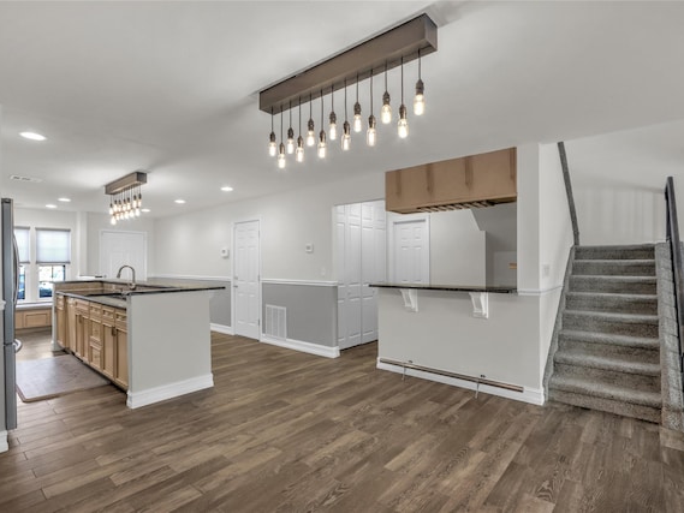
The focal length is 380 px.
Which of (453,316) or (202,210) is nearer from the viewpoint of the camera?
(453,316)

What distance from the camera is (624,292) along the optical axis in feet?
14.5

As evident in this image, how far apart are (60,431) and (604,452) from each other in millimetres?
4028

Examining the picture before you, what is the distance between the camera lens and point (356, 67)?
2.00 metres

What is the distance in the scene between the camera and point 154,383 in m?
3.60

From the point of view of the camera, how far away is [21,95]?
2506mm

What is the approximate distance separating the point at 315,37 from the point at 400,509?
98.9 inches

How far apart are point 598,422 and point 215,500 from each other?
3.01 meters

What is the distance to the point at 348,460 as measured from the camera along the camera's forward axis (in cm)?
253

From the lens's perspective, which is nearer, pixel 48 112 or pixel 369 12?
pixel 369 12

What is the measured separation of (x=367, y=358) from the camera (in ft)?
17.1

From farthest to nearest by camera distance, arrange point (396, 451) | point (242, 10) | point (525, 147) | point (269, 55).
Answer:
point (525, 147) → point (396, 451) → point (269, 55) → point (242, 10)

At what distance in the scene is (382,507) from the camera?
6.78 feet

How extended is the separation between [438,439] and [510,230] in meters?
3.88

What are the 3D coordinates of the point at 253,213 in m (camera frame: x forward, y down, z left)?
(6.55, -0.75, 1.54)

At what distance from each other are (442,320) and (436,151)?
1.78 m

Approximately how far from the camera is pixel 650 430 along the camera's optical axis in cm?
302

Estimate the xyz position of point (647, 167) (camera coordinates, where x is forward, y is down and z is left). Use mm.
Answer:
(4760, -1096, -3761)

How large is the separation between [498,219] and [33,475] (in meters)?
5.65

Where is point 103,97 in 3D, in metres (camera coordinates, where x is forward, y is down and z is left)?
(2.56, -1.08, 1.63)

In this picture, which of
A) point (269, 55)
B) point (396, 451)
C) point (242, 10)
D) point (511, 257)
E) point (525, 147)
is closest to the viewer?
point (242, 10)

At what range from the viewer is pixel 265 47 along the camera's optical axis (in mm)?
1994
